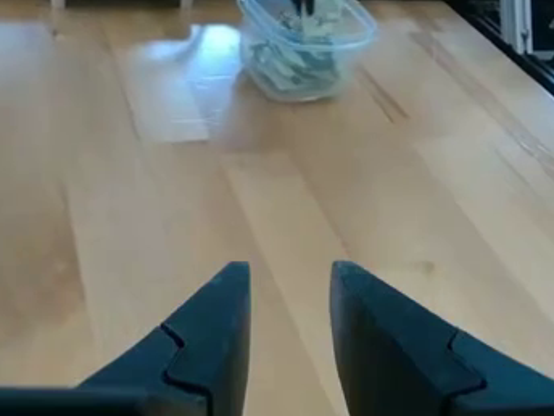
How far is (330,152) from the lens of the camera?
350 millimetres

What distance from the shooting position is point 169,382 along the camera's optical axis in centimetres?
5.9

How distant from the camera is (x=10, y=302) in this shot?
0.725ft

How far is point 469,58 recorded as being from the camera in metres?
0.494

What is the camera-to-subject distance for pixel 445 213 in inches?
13.19

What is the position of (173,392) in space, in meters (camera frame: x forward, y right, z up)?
(0.057, -0.012, -0.020)

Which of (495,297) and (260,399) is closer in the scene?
(260,399)

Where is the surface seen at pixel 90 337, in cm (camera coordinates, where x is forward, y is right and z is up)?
(22.1, -8.1, -5.6)

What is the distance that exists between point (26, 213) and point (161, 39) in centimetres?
19.7

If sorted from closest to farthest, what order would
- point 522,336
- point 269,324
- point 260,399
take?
point 260,399, point 269,324, point 522,336

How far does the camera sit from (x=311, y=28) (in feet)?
1.160

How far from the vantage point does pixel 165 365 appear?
6.3 cm

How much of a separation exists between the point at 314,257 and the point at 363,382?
0.648 ft

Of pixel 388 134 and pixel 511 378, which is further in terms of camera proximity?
pixel 388 134

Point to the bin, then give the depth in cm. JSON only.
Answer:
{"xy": [306, 37], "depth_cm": 34.7}

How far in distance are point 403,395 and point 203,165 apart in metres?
0.253

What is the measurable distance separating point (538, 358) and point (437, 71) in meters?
0.269

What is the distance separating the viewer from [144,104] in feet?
1.104
